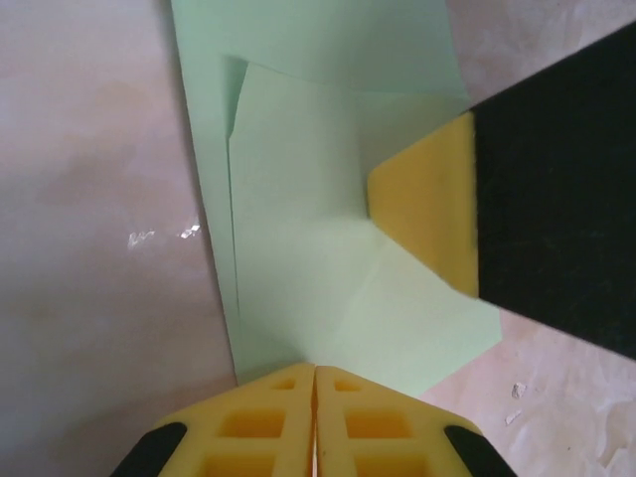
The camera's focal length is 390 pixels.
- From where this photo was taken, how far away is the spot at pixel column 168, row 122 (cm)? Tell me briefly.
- It's about 8.0 cm away.
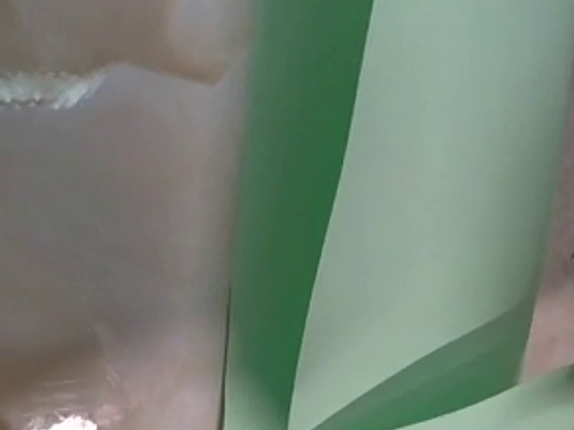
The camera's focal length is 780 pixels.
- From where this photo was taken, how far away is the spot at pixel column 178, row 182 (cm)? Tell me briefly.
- It's about 10.5 cm away.
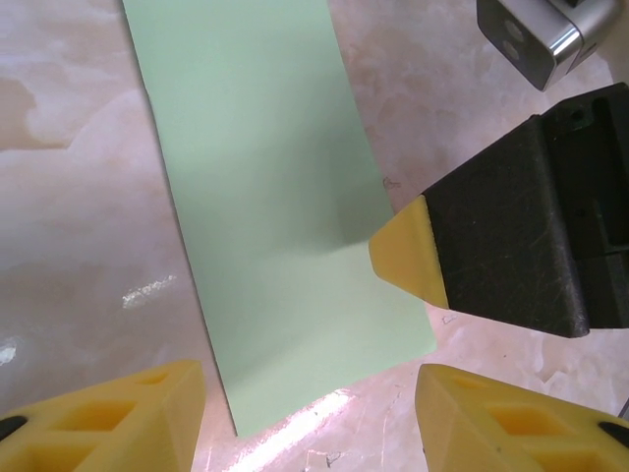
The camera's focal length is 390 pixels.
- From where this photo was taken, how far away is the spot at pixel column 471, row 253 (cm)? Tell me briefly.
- It's about 10.5 cm away.
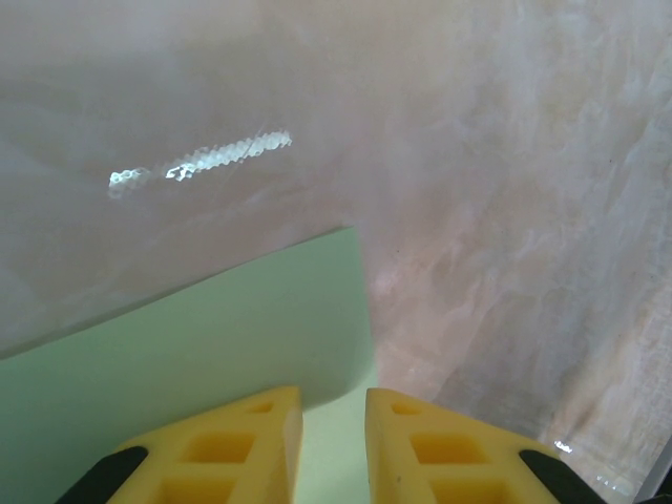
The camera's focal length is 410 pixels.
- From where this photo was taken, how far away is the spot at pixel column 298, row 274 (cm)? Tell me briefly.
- It's about 8.8 cm away.
